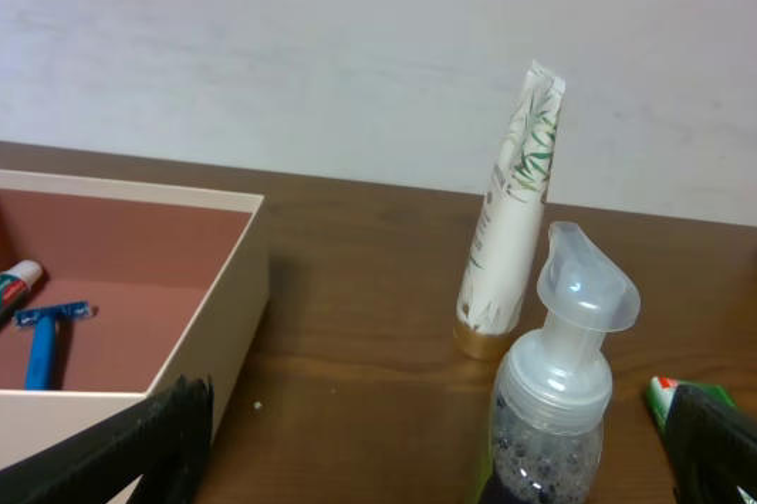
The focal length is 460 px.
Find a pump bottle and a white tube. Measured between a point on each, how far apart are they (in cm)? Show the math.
Pump bottle: at (556, 409), depth ~ 16.5 cm
White tube: at (510, 209), depth ~ 28.9 cm
Difference in the image plane ~ 8.3 cm
Depth difference = 28.9 - 16.5 = 12.4 cm
Distance = sqrt(difference in the image plane**2 + depth difference**2) = sqrt(8.3**2 + 12.4**2) = 14.9 cm
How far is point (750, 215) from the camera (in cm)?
66.1
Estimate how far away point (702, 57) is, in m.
0.549
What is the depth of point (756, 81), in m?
0.567
